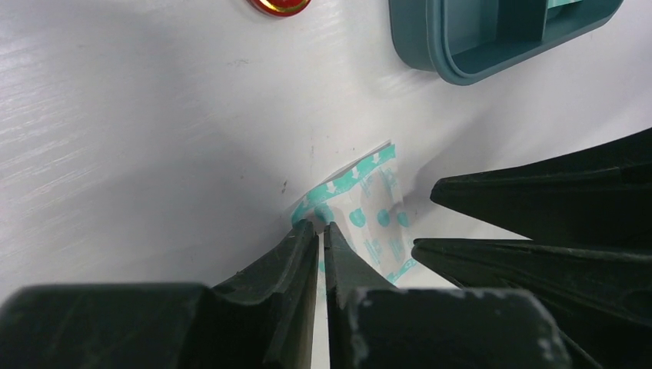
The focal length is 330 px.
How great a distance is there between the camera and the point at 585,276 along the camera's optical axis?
0.107 meters

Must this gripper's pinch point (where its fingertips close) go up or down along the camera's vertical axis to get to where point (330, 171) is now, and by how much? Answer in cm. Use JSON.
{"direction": "up", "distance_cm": 2.4}

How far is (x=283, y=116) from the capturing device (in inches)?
5.02

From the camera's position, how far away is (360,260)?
97 mm

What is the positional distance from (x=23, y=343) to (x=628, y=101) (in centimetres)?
44.4

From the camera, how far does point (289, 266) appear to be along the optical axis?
92 mm

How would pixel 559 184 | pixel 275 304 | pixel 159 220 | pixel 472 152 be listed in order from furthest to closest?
1. pixel 472 152
2. pixel 559 184
3. pixel 159 220
4. pixel 275 304

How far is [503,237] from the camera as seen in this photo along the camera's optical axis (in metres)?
0.274

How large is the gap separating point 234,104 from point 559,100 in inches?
9.63

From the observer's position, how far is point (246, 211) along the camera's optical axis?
0.133m

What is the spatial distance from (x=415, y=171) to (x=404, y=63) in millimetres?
58

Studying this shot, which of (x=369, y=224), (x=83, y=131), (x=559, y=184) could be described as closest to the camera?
(x=83, y=131)

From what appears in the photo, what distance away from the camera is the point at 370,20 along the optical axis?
0.439 feet

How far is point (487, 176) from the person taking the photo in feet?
0.511

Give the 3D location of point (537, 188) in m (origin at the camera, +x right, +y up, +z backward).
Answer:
(0.090, 0.000, -0.144)

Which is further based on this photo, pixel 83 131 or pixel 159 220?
pixel 159 220

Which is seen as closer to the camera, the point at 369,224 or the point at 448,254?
the point at 448,254

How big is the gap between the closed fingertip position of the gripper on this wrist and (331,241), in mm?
35

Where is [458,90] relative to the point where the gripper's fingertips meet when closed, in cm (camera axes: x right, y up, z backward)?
(7.3, 6.9, -2.9)

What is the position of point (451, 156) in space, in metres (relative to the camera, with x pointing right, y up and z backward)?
(0.071, 0.019, -0.195)

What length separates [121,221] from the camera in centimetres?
10.9

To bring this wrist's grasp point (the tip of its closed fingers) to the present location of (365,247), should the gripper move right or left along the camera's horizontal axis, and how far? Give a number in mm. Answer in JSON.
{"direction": "right", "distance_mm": 24}

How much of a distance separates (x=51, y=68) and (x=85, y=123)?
1.5cm

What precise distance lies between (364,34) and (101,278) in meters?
0.132

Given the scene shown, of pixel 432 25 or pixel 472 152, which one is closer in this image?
pixel 432 25

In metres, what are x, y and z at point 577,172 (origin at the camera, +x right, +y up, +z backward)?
(0.100, 0.006, -0.133)

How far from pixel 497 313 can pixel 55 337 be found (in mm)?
42
